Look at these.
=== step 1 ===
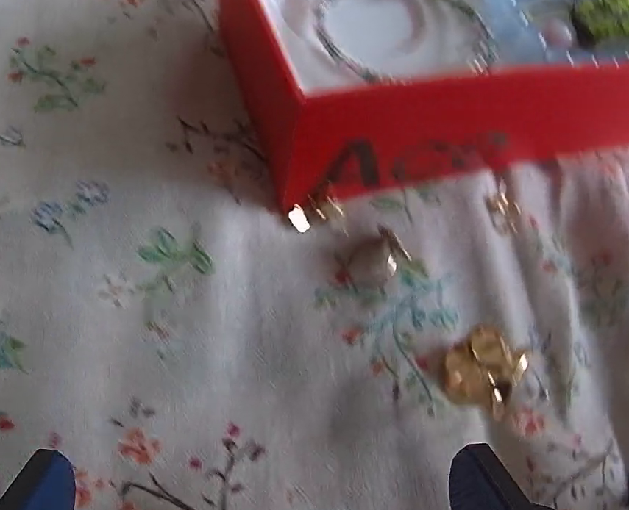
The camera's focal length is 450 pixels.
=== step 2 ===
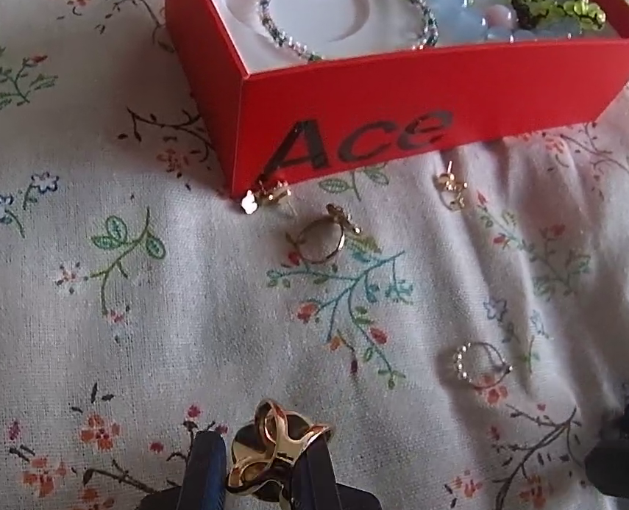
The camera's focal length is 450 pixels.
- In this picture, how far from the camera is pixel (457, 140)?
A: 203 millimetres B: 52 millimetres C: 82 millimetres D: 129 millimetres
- A
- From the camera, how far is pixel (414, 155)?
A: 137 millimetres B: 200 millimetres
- B
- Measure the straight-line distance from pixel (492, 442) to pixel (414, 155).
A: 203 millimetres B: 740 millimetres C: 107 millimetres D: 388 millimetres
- C
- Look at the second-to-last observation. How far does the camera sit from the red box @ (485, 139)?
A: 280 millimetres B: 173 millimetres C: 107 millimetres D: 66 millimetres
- B
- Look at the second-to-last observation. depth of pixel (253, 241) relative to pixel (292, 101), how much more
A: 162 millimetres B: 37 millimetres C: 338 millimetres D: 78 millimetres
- B
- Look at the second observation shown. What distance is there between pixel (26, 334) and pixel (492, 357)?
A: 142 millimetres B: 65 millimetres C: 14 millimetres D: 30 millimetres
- A
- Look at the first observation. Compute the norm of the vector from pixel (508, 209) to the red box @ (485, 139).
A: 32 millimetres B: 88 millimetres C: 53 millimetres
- A
